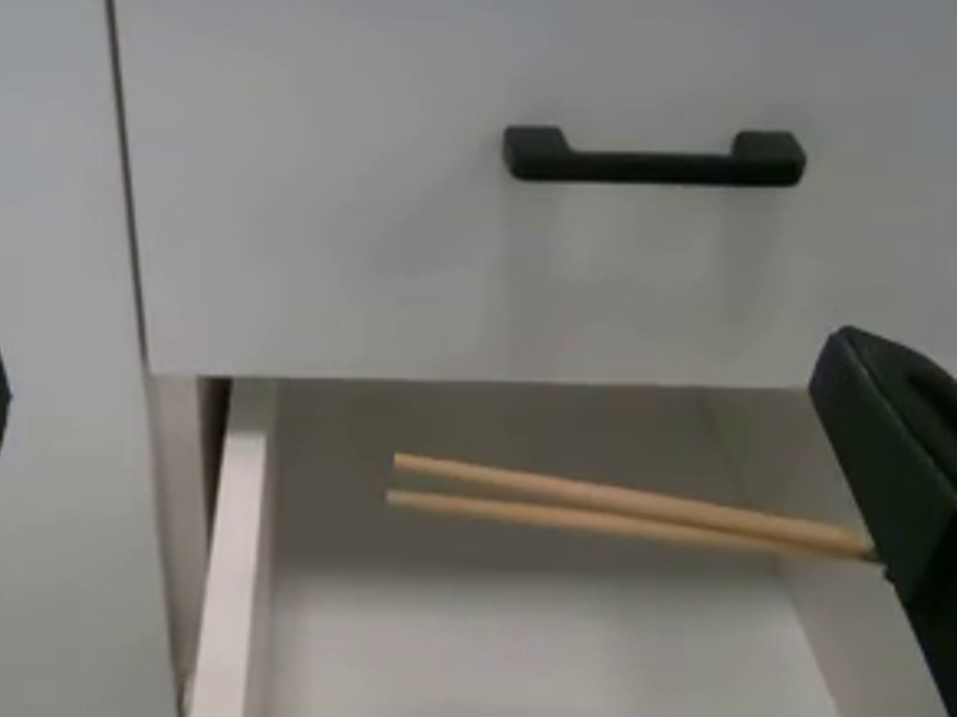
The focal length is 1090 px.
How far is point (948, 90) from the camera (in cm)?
36.8
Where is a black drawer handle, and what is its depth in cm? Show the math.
Pixel: (761, 166)
Edge pixels: (504, 152), (803, 161)
Size in the image = √((803 - 504)² + (161 - 152)²) = 299 px
Real size ≈ 10.2 cm
Depth = focal length · real size / size in the image = 1090 · 10.2 / 299 = 37.2 cm
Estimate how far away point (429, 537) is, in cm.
60.4
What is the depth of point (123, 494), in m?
0.47
